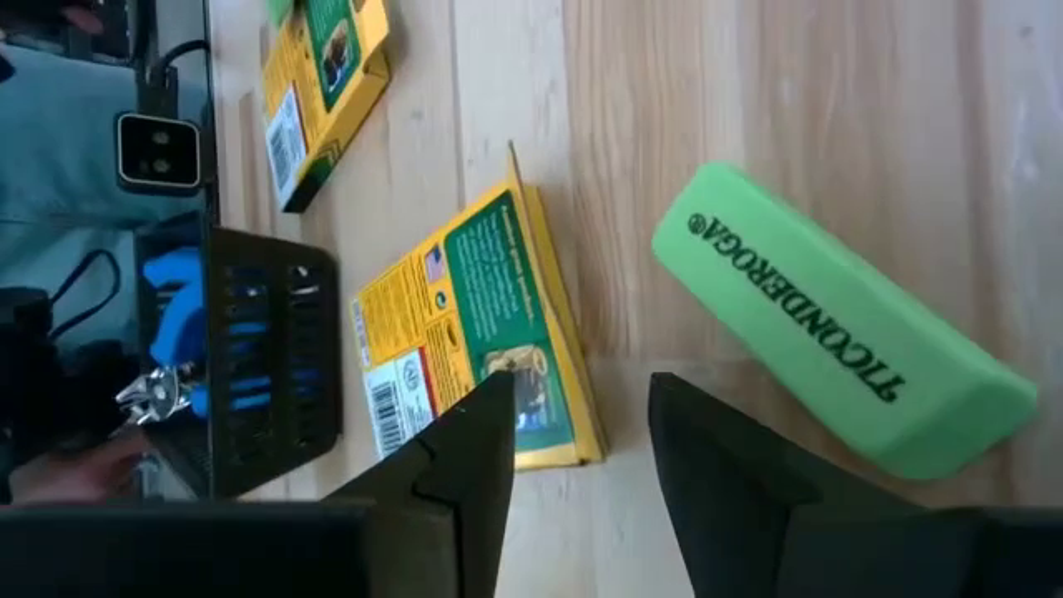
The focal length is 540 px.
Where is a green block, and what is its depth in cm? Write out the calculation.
Position in the image: (891, 376)
Edges: (792, 390), (879, 273)
Apparent size = √((879 - 792)² + (390 - 273)²) = 146 px
Physical size ≈ 2.1 cm
Distance from the camera = focal length · physical size / apparent size = 540 · 2.1 / 146 = 7.8 cm
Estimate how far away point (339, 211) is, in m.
0.225
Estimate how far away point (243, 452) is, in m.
0.194
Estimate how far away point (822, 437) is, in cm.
9.1
